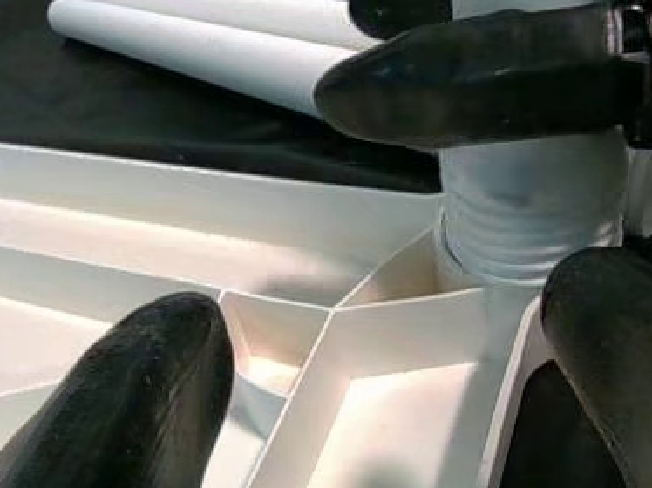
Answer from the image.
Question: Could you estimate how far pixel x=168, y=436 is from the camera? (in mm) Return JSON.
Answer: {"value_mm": 75}

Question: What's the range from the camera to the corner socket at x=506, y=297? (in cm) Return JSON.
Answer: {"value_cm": 19.4}

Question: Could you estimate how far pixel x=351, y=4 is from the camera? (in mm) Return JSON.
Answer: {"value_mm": 225}

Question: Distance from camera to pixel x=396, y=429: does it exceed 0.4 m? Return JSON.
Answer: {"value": false}

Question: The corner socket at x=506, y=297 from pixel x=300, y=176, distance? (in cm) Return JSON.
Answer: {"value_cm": 12.2}

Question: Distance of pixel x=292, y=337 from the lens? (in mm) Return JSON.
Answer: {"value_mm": 214}

